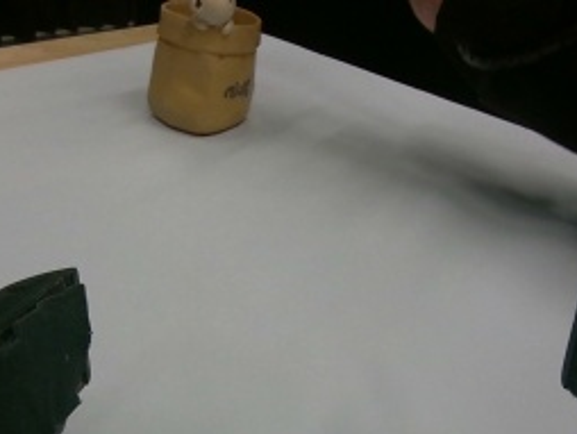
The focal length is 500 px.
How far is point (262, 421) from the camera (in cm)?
19.3
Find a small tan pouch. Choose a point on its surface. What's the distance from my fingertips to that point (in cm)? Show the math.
Where the fingertips would meet: at (321, 305), depth ≈ 11.4 cm
Small tan pouch: at (203, 60), depth ≈ 34.1 cm
Ahead = object depth − fingertip depth = 34.1 − 11.4 = 22.7 cm
Right of the fingertips ≈ -6.3 cm
Down from the fingertips ≈ -15.5 cm
Total distance = √(ahead² + right² + down²) = √(22.7² + (-6.3)² + (-15.5)²) = 28.2 cm
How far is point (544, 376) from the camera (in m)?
0.241
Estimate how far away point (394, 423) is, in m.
0.203
